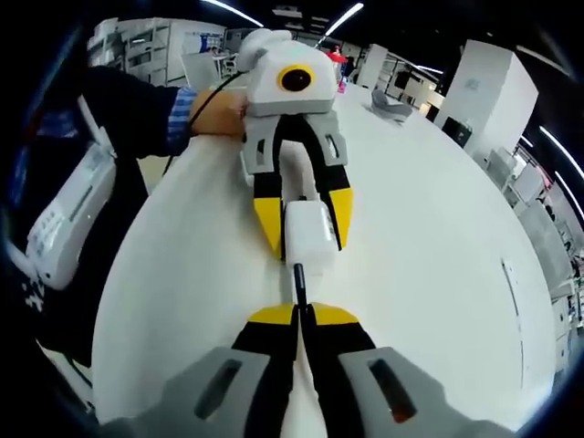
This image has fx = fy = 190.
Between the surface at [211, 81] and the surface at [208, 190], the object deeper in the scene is the surface at [211, 81].
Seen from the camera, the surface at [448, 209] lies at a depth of 28.1 cm.
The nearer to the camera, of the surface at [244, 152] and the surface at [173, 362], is the surface at [173, 362].
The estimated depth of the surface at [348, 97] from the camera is 74.0 cm.
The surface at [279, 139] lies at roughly 17.3 cm from the camera.
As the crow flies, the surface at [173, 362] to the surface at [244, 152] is 17.8 cm.
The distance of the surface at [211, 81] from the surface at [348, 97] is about 101.8 cm.
